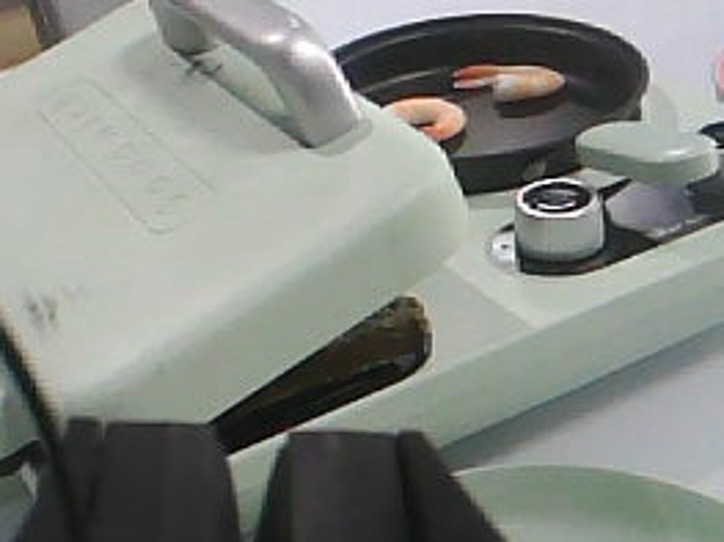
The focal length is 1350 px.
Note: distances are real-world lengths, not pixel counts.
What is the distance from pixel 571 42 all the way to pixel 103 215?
0.952 feet

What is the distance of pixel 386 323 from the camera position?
1.520ft

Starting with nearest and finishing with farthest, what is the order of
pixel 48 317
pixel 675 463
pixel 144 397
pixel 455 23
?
pixel 144 397 → pixel 48 317 → pixel 675 463 → pixel 455 23

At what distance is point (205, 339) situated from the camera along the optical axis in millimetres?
422

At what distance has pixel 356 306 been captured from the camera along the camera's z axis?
1.452 feet

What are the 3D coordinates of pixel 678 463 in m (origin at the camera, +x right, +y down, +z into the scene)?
(0.115, 0.070, 0.508)

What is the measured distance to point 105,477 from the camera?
105mm

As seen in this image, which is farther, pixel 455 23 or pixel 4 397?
pixel 455 23

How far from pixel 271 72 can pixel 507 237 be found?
0.415ft

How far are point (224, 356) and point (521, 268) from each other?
143mm

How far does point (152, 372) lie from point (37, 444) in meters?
0.064

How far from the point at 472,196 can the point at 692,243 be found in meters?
0.095

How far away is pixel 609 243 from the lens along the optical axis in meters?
0.528

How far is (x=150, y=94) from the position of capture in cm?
53.9

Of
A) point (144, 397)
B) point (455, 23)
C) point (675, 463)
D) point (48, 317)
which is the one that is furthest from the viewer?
point (455, 23)

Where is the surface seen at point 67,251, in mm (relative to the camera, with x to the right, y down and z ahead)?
(-104, -7, 472)

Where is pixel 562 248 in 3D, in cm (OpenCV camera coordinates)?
(7.5, -0.9, 51.7)

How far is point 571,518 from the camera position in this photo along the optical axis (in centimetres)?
47.5

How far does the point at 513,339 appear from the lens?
1.590 feet

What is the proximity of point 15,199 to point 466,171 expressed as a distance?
0.187m

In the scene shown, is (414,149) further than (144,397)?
Yes

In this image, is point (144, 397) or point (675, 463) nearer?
point (144, 397)

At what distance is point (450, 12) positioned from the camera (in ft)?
3.067
